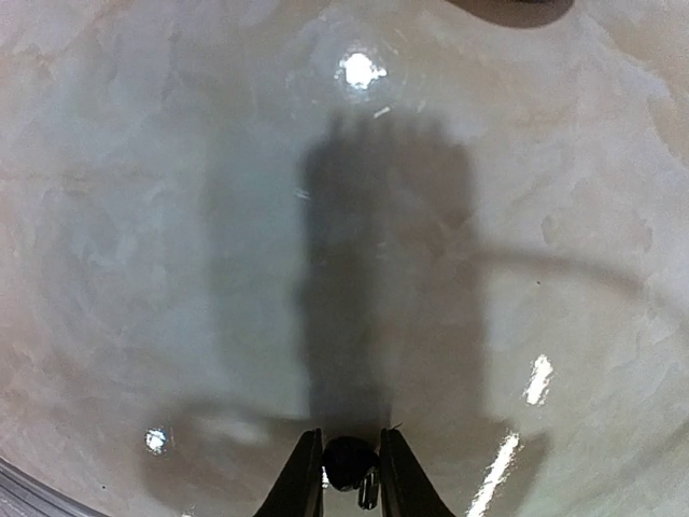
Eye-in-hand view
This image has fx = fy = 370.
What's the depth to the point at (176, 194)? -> 8.0 centimeters.
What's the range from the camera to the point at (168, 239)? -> 8.3 centimeters.
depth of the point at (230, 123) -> 7.4 centimeters.
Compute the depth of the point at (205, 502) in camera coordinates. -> 11.5 centimeters.
